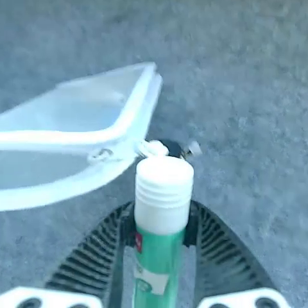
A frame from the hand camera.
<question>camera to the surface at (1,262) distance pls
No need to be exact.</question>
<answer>37 centimeters</answer>
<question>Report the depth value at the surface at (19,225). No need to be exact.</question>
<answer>36 centimeters</answer>
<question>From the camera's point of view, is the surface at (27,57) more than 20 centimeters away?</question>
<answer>Yes</answer>
